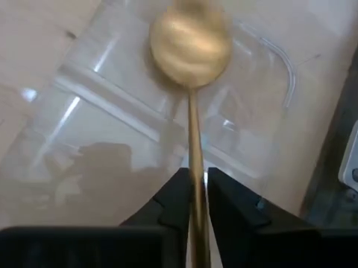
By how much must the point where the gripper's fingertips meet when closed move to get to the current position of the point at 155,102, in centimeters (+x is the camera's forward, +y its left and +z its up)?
(4.3, 2.4, 3.8)

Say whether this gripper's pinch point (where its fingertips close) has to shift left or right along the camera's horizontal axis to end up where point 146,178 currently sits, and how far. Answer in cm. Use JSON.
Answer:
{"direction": "left", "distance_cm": 2.9}

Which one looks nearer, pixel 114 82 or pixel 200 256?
pixel 200 256

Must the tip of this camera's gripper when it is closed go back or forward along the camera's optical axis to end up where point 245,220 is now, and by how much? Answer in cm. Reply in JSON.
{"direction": "back", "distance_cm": 4.6}

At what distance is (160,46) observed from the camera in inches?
5.35

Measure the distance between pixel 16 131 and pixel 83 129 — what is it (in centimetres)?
3.4

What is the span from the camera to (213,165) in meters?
0.161

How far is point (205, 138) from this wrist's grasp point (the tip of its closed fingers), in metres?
0.054

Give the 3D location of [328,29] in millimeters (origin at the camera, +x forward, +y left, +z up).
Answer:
(209, -130, 91)

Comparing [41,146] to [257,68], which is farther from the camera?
[257,68]

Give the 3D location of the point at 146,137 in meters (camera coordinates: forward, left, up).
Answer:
(0.149, 0.020, -0.002)

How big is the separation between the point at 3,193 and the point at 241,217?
123 millimetres

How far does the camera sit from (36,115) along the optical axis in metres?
0.132

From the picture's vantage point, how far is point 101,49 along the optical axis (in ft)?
0.481

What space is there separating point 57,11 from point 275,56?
0.155m

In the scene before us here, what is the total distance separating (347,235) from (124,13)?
0.530 feet

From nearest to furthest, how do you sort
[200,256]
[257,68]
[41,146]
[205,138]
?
[200,256], [41,146], [205,138], [257,68]

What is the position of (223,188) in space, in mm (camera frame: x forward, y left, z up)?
(83, -15, -19)

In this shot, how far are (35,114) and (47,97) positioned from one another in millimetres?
12

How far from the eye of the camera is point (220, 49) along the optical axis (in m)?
0.139

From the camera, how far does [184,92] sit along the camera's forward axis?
160mm

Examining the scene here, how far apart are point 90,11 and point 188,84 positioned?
0.077 meters

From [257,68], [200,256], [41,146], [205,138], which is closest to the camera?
[200,256]

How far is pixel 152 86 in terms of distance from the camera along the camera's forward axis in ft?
0.502

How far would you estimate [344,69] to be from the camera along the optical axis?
0.688ft

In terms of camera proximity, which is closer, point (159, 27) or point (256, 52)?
point (159, 27)

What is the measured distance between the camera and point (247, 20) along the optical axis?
0.600 feet
